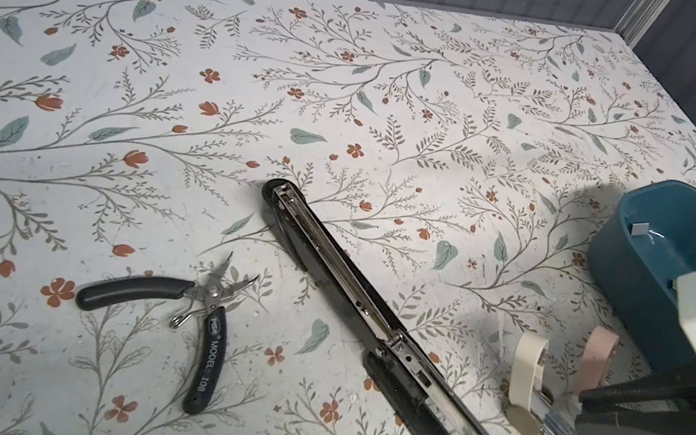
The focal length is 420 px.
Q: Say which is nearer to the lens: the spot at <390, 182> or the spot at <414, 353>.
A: The spot at <414, 353>
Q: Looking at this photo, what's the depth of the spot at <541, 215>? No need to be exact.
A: 41 centimetres
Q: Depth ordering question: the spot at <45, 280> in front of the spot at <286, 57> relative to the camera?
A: Yep
